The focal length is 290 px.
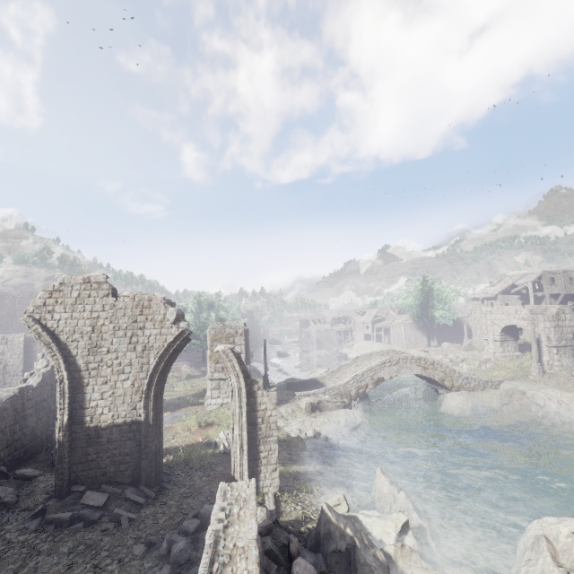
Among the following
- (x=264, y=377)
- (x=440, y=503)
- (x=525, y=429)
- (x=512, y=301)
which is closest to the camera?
(x=440, y=503)

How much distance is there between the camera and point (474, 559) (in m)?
10.1

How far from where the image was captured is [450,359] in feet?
124

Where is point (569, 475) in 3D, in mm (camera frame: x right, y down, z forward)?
(14619, 9785, 14875)

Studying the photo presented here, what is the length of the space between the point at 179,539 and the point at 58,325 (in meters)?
7.78

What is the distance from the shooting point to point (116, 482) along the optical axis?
9.91 meters

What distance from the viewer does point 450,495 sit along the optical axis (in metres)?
13.3

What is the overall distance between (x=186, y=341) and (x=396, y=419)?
20.5m

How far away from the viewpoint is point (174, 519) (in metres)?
8.86

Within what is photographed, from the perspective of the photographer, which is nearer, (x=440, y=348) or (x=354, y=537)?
(x=354, y=537)

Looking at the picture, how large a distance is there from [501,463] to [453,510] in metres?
6.89

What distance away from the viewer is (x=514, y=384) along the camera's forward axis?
26.1 metres

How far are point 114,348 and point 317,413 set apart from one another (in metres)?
16.0

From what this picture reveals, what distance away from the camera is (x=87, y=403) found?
997 cm

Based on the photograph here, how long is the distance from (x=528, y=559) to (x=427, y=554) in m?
3.20

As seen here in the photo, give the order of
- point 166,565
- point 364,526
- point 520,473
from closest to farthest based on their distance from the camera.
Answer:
point 166,565, point 364,526, point 520,473

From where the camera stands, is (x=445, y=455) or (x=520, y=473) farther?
(x=445, y=455)

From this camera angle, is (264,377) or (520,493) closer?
(520,493)

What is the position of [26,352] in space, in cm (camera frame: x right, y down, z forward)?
(-2566, 649, 2827)

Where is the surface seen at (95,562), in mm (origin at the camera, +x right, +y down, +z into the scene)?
(-4668, 6723, 6996)

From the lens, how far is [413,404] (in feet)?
89.6

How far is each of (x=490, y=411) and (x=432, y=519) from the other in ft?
53.3

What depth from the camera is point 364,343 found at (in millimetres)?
59719
